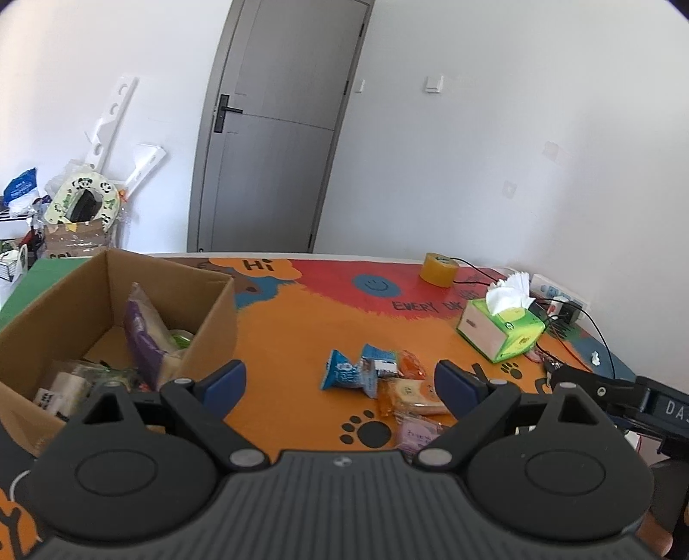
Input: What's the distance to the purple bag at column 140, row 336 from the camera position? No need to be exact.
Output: 0.23 m
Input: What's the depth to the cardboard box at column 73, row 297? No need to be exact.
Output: 0.22 m
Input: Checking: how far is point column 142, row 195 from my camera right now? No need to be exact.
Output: 1.53 m
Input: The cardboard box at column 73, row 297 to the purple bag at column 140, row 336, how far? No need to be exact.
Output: 0.09 m
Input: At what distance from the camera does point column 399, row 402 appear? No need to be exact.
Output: 0.31 m
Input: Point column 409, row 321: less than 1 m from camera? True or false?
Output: true
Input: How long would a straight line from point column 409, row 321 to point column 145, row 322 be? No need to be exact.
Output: 0.38 m
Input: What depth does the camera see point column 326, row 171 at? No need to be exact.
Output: 2.00 m
